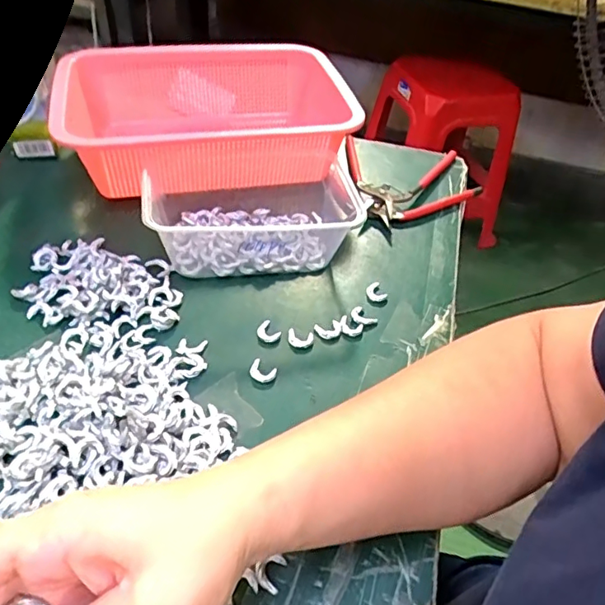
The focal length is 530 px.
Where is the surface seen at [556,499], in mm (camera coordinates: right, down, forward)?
(106, 82, 220)

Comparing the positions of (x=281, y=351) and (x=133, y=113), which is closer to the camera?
(x=281, y=351)

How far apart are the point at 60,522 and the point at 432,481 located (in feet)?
0.533

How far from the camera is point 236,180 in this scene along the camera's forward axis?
0.487m

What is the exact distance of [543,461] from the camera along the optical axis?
280 mm

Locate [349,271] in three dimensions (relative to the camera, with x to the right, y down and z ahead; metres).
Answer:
(0.038, -0.025, 0.433)

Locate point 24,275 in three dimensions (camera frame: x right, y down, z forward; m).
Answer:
(-0.210, -0.020, 0.401)

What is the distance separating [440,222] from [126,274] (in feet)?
0.919

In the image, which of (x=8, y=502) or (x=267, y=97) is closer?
(x=8, y=502)

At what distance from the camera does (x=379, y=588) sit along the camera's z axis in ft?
0.884

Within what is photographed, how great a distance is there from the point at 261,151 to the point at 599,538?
0.371m

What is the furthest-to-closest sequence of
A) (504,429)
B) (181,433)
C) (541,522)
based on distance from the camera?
(181,433) > (504,429) > (541,522)

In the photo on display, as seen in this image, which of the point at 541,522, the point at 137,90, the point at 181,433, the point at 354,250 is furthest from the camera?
the point at 137,90

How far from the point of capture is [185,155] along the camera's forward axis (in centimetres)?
44.4

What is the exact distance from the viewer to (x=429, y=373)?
289mm

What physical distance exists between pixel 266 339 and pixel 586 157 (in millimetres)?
1926

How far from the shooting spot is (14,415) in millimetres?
312

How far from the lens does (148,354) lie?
1.170ft

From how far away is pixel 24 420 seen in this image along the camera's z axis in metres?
0.314

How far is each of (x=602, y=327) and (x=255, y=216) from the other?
28.9cm

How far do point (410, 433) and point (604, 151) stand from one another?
1.954 metres

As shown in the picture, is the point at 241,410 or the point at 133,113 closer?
the point at 241,410

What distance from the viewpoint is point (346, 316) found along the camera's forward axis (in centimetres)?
39.6
